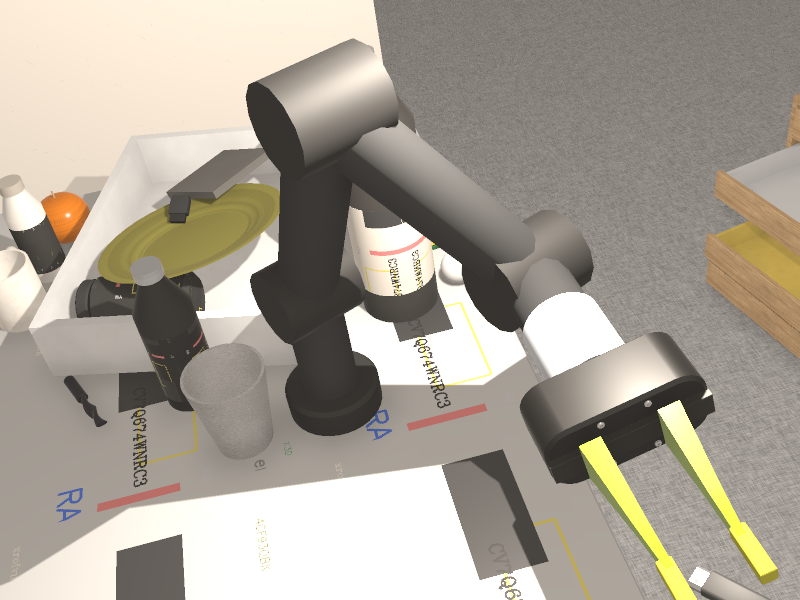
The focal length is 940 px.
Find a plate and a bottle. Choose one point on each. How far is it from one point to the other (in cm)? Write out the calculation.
Plate: at (195, 236), depth ≈ 113.1 cm
Bottle: at (31, 228), depth ≈ 115.6 cm
Gap in the image plane ≈ 20.8 cm
Depth gap = 115.6 - 113.1 = 2.5 cm
Total distance = sqrt(gap in the image plane^2 + depth gap^2) = sqrt(20.8^2 + 2.5^2) = 20.9 cm
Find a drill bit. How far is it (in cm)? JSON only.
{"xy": [83, 400], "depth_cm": 101.4}
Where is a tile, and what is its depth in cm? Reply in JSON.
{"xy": [220, 173], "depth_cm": 121.3}
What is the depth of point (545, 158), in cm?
274.9
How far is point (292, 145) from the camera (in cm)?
63.2
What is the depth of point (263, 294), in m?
0.859
